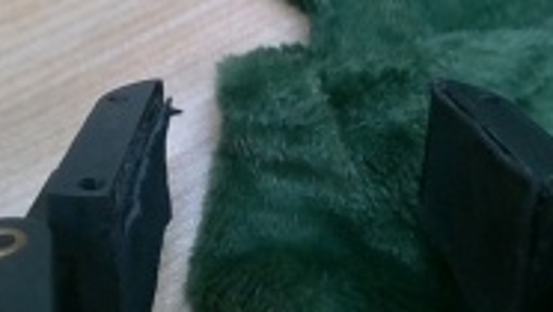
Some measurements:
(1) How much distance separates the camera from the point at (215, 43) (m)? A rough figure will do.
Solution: roughly 0.14 m
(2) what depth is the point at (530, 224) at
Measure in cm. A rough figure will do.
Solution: roughly 7 cm
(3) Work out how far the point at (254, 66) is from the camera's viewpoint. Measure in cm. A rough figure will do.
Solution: roughly 10 cm
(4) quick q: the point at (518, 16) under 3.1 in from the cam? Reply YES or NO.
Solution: NO
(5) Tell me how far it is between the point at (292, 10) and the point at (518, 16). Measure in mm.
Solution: roughly 49 mm
